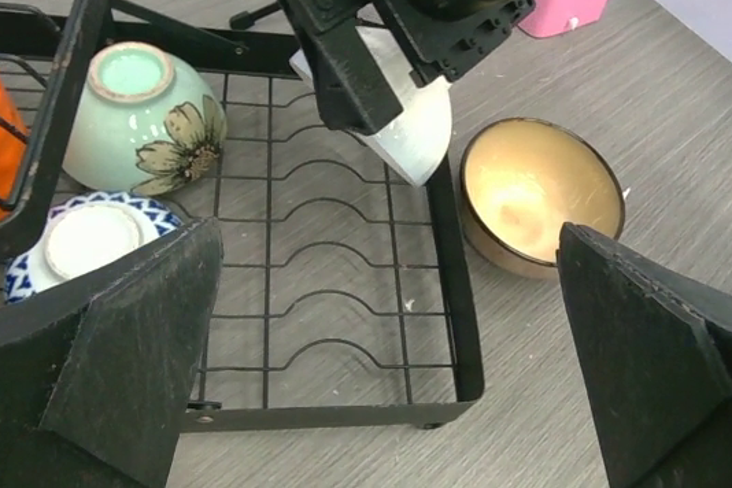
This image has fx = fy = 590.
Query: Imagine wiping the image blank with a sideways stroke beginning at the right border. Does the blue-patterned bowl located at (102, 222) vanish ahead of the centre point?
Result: No.
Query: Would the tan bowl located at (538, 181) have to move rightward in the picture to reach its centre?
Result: No.
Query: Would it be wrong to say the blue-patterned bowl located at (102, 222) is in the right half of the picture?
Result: Yes.
